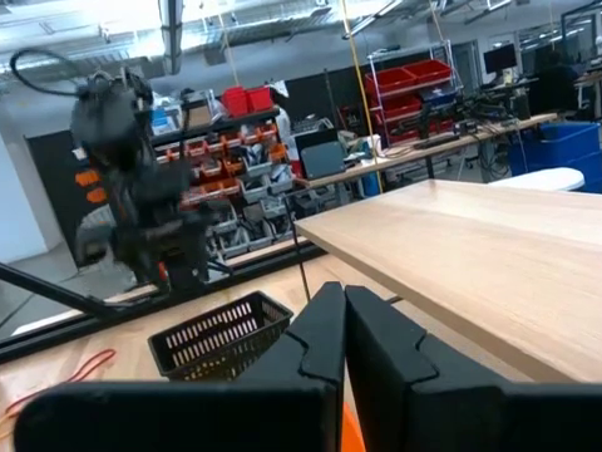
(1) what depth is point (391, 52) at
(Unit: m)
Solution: Roughly 3.91 metres.
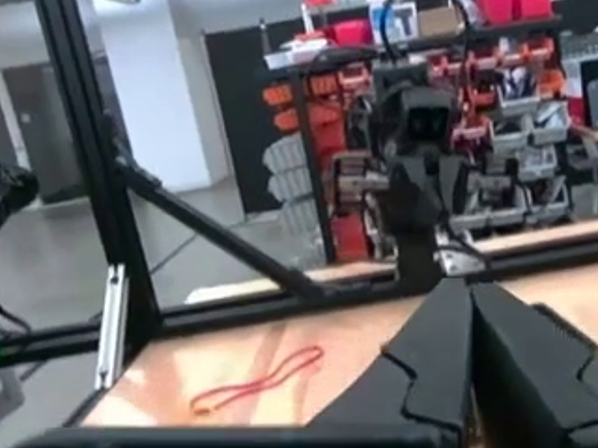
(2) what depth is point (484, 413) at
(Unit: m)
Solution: Roughly 0.09 metres.
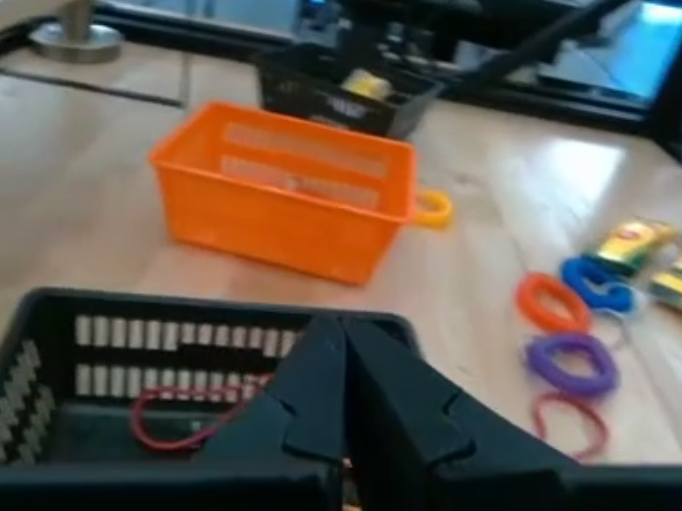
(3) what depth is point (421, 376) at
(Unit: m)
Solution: Roughly 0.08 metres.
